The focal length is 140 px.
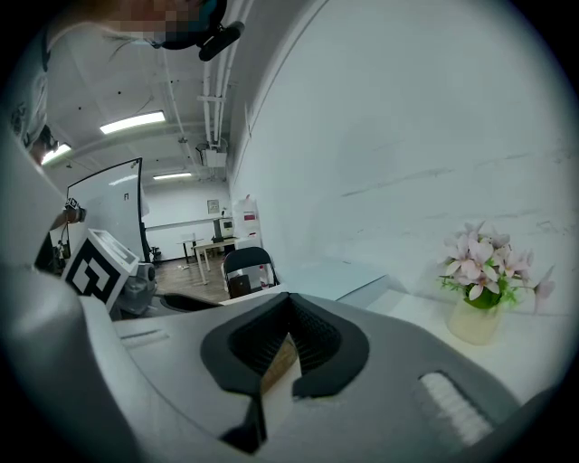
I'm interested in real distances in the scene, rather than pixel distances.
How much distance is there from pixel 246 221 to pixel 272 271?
0.641 metres

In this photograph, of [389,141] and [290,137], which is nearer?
[389,141]

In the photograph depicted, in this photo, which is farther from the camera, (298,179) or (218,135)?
(218,135)

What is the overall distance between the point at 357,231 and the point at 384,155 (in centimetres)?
25.4

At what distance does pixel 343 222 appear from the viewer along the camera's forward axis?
0.492 m

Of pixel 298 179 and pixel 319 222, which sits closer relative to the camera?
pixel 319 222

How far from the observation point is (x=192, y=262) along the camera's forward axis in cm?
386.4

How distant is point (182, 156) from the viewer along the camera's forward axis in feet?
10.333

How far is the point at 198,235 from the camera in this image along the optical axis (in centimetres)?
455.6

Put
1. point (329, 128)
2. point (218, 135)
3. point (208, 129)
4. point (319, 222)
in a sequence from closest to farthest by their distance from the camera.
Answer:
1. point (329, 128)
2. point (319, 222)
3. point (208, 129)
4. point (218, 135)

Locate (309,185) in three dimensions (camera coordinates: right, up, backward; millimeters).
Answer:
(93, 209, -637)

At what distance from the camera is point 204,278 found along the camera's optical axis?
2.372m

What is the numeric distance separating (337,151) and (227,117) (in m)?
3.117

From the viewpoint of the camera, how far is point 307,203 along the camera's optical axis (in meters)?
0.681

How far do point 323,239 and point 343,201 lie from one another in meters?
0.201

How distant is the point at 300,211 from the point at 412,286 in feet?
1.952

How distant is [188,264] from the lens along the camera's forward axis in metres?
3.721

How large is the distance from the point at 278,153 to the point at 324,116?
0.474 meters

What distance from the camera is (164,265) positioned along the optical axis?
3736 millimetres

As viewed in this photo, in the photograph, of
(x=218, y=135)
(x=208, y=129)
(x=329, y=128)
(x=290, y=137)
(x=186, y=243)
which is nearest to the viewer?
(x=329, y=128)

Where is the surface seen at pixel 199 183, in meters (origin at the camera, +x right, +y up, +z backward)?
(-3.458, 1.764, -4.519)

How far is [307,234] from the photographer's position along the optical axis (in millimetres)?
722

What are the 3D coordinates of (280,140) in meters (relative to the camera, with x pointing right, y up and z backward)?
(-0.070, 0.596, -0.825)
